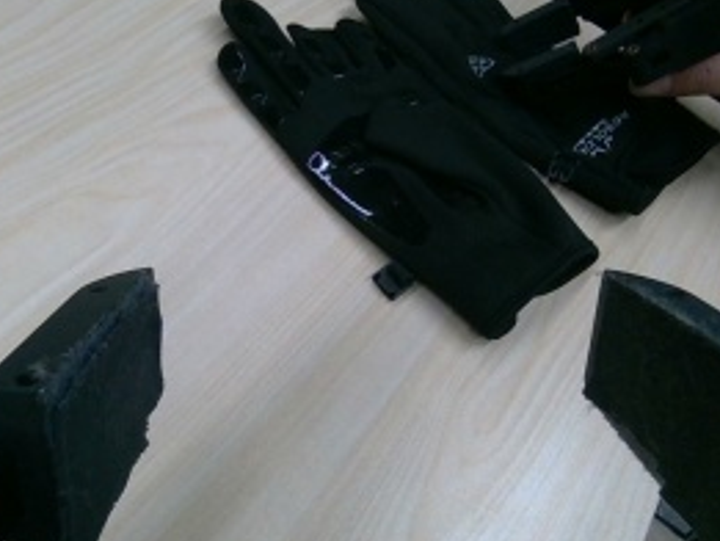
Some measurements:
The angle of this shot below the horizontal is 54°.
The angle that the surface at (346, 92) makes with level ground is 9°.
